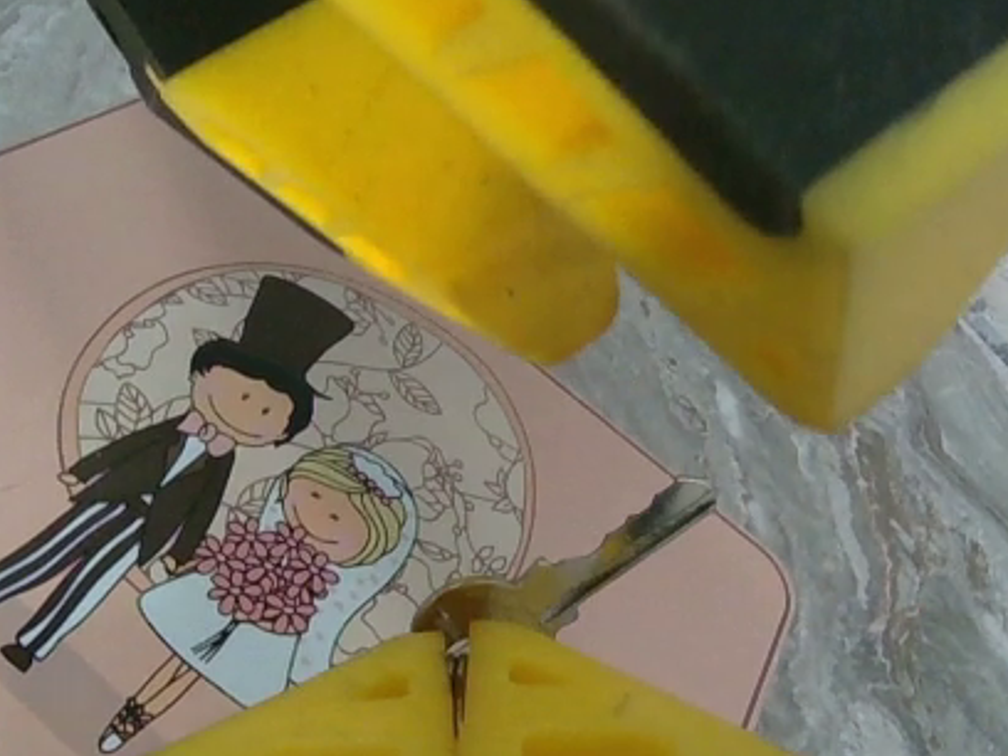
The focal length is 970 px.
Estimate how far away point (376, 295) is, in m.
0.28
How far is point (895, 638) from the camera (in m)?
0.40
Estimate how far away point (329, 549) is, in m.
0.22
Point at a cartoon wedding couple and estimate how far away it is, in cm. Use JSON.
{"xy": [253, 606], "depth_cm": 20.2}
